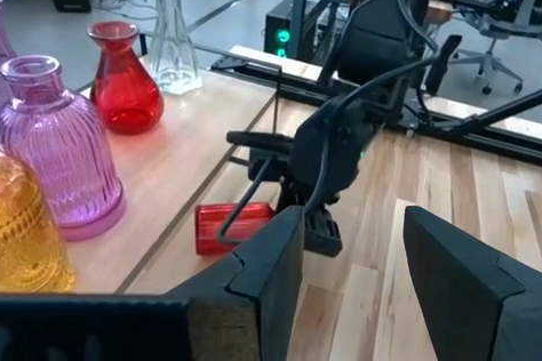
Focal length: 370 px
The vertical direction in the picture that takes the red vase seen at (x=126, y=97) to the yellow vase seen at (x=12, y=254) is down.
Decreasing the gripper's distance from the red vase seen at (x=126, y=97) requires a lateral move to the left.
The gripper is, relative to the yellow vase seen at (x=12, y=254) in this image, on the right.
